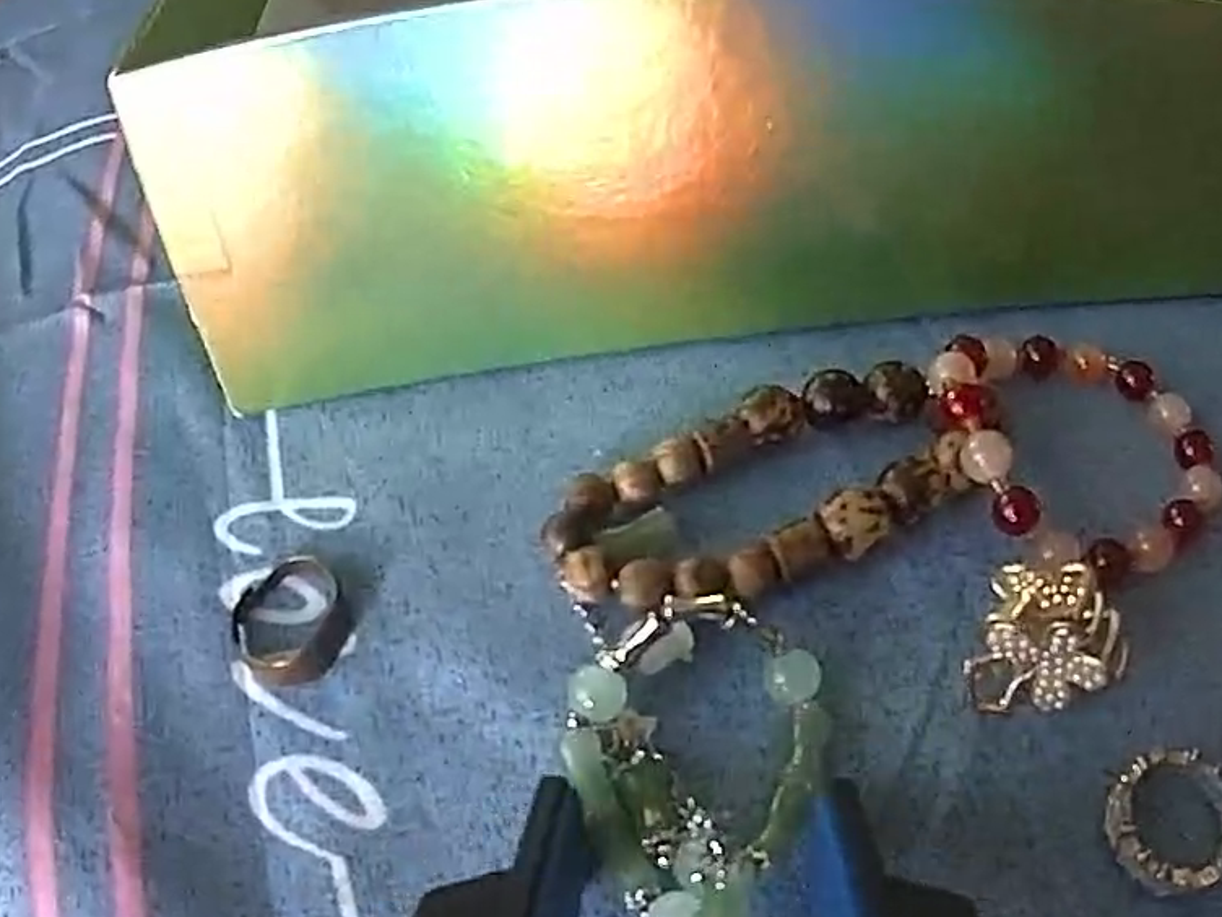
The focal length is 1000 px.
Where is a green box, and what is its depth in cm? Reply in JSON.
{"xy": [514, 75], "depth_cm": 13.1}
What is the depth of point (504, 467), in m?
0.167
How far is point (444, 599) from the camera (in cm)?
15.2
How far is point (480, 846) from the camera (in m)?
0.129
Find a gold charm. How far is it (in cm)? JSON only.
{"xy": [1047, 641], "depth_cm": 13.1}
